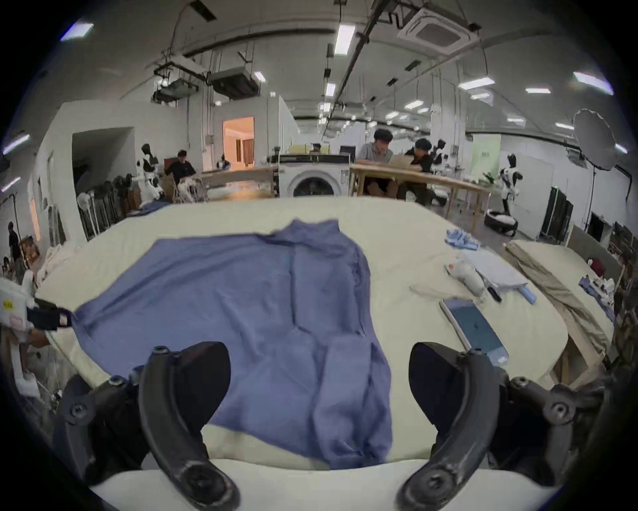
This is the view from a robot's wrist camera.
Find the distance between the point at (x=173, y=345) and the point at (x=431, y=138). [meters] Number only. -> 7.561
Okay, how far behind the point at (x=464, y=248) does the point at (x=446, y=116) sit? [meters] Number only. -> 3.613
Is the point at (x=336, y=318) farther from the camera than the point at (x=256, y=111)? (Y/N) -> N
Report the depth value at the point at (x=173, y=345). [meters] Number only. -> 0.203
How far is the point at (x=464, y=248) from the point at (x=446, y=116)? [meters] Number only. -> 6.892
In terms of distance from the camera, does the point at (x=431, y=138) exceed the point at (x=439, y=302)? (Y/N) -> Y
